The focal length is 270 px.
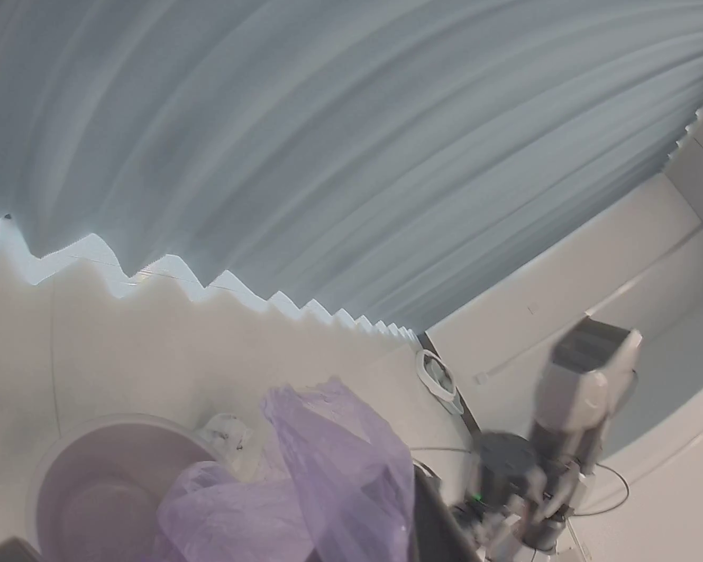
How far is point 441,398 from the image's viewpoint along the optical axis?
1.69 m

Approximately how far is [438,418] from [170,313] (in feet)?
5.12

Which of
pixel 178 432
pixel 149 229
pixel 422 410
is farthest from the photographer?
pixel 422 410

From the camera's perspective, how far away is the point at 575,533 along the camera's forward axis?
1.01 m

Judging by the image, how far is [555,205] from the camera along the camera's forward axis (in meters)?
1.18

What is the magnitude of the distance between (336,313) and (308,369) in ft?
1.37

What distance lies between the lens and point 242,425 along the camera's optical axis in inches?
17.69

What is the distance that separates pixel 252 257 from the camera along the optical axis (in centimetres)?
77.1

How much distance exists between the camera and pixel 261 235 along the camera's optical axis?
25.69 inches

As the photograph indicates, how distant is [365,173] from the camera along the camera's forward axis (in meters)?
0.67

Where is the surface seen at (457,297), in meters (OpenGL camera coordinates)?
(0.736, -0.106, -1.826)

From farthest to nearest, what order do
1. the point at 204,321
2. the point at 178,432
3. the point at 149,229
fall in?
the point at 204,321 → the point at 149,229 → the point at 178,432

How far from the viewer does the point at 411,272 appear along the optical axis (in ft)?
3.93

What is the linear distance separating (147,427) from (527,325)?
7.367ft

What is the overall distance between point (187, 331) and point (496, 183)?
103.2cm

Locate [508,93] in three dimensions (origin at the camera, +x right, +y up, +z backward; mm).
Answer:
(362, 477, -549)

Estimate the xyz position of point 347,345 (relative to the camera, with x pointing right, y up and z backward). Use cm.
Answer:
(-1.9, -28.0, -117.8)

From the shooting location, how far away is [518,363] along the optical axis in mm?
1817

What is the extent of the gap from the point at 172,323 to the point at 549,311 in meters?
2.25

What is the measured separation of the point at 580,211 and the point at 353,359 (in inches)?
65.82

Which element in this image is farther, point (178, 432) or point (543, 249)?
point (543, 249)

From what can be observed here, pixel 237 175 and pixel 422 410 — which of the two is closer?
pixel 237 175

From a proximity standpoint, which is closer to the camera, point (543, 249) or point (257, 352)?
point (257, 352)
